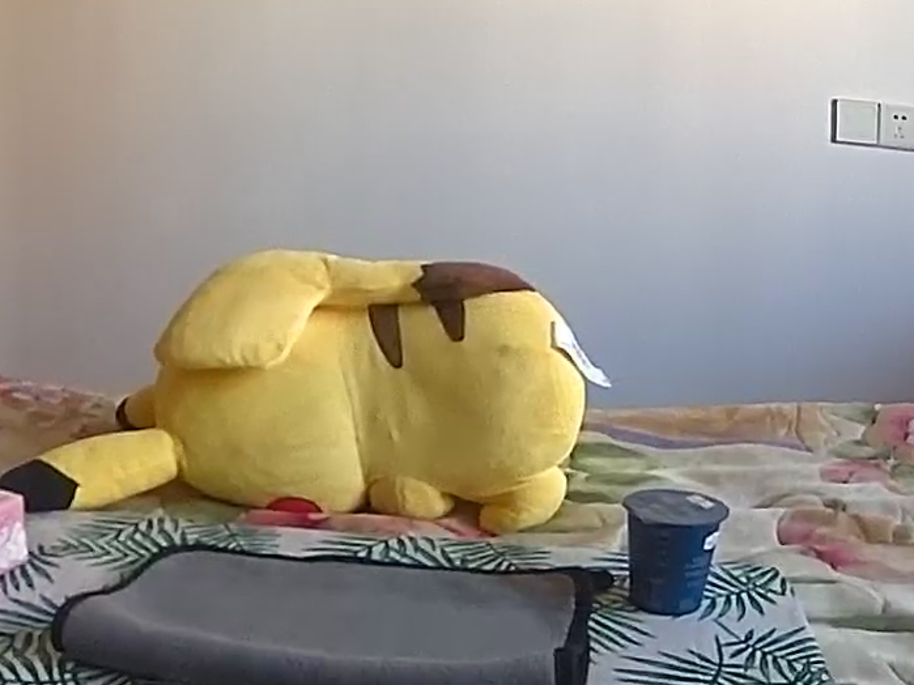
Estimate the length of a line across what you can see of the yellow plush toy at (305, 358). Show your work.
Actual span ≈ 21.7 cm
Edges: (299, 497), (311, 252)
Span in the image = √((311 - 299)² + (497 - 252)²) = 245 px
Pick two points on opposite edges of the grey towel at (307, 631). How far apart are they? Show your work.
Actual span ≈ 30.3 cm
Edges: (58, 619), (587, 646)
Span in the image = √((587 - 58)² + (646 - 619)²) = 530 px
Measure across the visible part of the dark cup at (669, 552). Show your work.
Actual span ≈ 5.4 cm
Edges: (628, 552), (713, 552)
Span in the image = 713 - 628 = 85 px
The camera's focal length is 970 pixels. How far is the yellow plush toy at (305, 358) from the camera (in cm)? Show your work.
Depth = focal length × actual span / span in the image = 970 × 21.7 / 245 = 85.9 cm
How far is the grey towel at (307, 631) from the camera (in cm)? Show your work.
Depth = focal length × actual span / span in the image = 970 × 30.3 / 530 = 55.5 cm
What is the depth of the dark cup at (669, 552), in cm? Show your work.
Depth = focal length × actual span / span in the image = 970 × 5.4 / 85 = 61.6 cm
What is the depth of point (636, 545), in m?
0.616
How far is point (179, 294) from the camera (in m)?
1.915
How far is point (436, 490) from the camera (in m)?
0.834
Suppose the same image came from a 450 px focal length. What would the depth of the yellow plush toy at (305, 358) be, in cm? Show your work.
Depth = focal length × actual span / span in the image = 450 × 21.7 / 245 = 39.9 cm
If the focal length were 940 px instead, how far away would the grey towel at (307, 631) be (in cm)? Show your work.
Depth = focal length × actual span / span in the image = 940 × 30.3 / 530 = 53.7 cm
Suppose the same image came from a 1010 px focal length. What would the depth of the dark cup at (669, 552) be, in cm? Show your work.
Depth = focal length × actual span / span in the image = 1010 × 5.4 / 85 = 64.2 cm
